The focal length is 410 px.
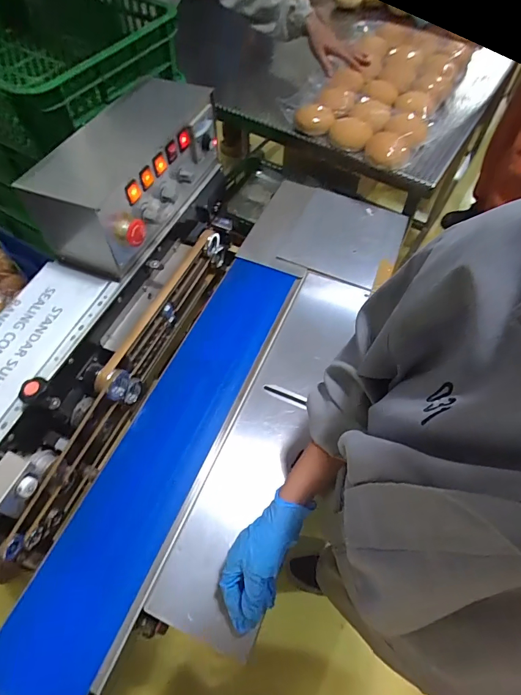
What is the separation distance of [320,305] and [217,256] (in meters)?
0.239

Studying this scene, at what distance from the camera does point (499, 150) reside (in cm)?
141.9

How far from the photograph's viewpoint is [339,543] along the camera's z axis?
503mm

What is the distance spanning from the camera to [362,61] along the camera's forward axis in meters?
0.975

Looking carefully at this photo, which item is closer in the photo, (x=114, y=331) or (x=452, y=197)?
(x=114, y=331)

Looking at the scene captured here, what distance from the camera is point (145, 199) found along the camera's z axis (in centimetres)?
63.0

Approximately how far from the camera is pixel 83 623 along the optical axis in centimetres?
58.6

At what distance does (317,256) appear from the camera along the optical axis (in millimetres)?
849

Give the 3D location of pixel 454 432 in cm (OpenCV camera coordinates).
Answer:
(11.0, 4.8, 23.1)

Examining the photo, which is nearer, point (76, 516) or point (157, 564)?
point (157, 564)

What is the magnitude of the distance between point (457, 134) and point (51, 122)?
85.7 centimetres

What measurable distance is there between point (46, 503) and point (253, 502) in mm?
284

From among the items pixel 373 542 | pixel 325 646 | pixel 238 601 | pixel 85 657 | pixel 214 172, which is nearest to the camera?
pixel 373 542

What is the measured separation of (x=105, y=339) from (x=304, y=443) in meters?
0.349

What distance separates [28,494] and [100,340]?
0.784 feet

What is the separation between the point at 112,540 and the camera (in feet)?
2.140

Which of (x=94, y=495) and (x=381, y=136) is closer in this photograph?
(x=94, y=495)

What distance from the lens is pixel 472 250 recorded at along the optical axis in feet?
0.835

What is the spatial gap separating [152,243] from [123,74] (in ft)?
1.233

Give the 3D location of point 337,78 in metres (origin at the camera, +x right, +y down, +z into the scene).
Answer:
(0.192, -0.670, 1.014)

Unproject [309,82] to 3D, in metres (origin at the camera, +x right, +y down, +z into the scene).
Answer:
(0.122, -0.667, 1.026)

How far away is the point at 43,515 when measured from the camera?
547 millimetres

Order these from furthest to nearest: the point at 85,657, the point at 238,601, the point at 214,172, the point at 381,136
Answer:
the point at 381,136 → the point at 214,172 → the point at 85,657 → the point at 238,601
